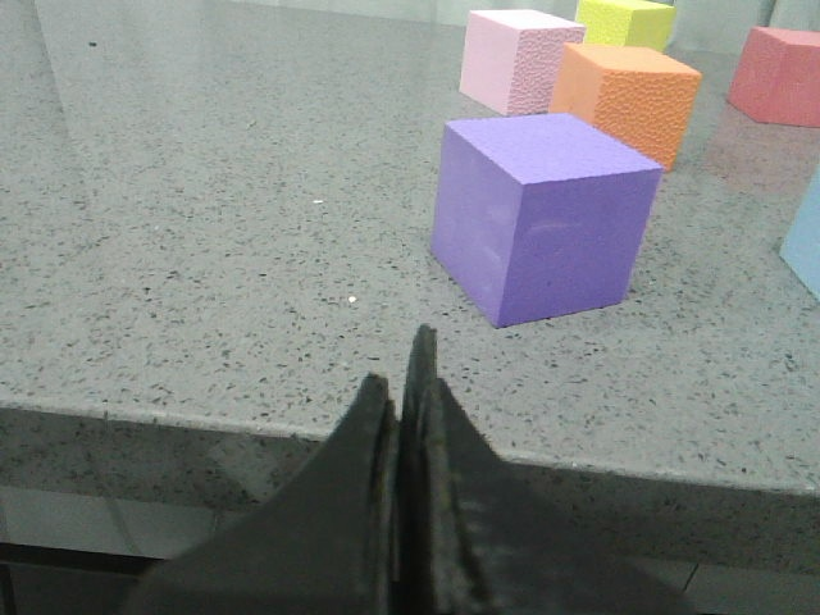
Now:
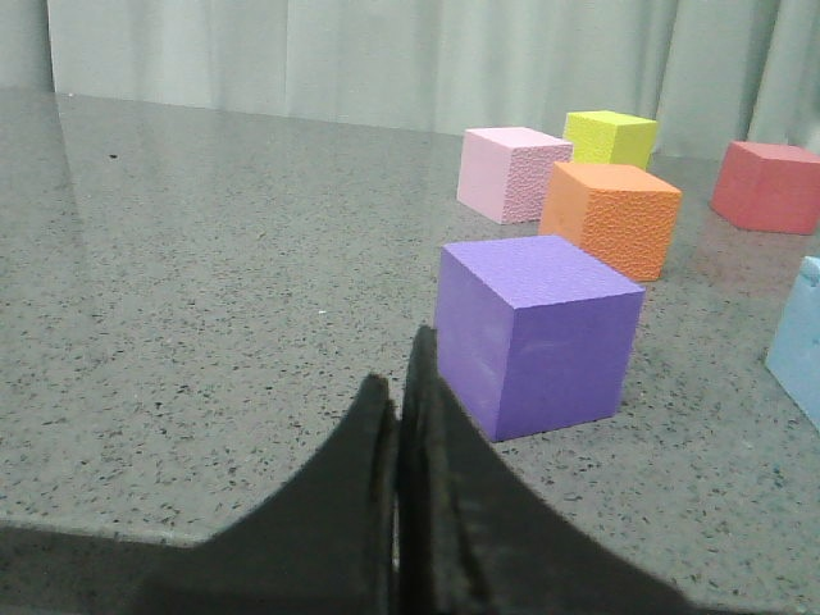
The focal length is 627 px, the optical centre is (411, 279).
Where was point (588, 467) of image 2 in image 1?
[594, 351]
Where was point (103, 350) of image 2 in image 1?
[87, 236]
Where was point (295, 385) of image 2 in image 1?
[290, 272]
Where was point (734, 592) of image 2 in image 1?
[743, 470]
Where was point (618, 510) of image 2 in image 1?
[624, 392]
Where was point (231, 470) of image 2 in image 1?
[224, 353]
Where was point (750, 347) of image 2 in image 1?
[764, 237]
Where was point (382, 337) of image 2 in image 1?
[380, 227]
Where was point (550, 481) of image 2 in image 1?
[554, 364]
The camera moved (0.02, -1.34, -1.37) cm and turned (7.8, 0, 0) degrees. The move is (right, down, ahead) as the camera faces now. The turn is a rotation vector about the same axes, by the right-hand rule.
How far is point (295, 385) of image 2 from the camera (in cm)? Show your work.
Match in image 1: (290, 272)
Lens distortion: small
With the camera's turn undone = (290, 272) rotated by (-7.8, 0, 0) degrees = (289, 358)
Disparity in y = 358 - 385 = -27 px
Pixels from centre = 358 - 279 = 79 px
Depth = (focal length * move down - pixels from centre * move ahead) / disparity = (627 * (-1.34) - 79 * (-1.37)) / (-27) = (-840.18 - (-108.23)) / (-27) = -731.95 / (-27) = 27.1 cm
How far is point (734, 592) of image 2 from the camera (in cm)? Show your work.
Match in image 1: (743, 470)
Lens distortion: small
With the camera's turn undone = (743, 470) rotated by (-7.8, 0, 0) degrees = (761, 568)
Disparity in x = 761 - 734 = 27 px
Pixels from centre = 761 - 411 = 350 px
Depth = (focal length * move right - pixels from centre * move ahead) / disparity = (627 * 0.02 - 350 * (-1.37)) / 27 = (12.54 - (-479.5)) / 27 = 492.04 / 27 = 18.2 cm
